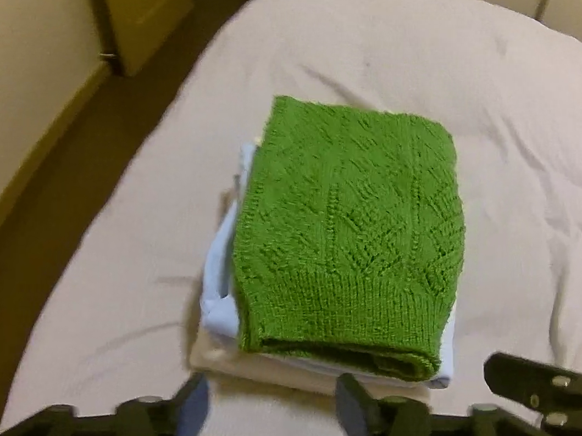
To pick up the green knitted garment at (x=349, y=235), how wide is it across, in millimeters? 185 millimeters
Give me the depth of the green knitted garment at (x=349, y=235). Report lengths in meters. 0.306 meters
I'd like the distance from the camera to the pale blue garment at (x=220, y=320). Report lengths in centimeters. 29.5 centimeters
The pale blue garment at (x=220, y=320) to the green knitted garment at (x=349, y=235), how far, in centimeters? 11.6 centimeters
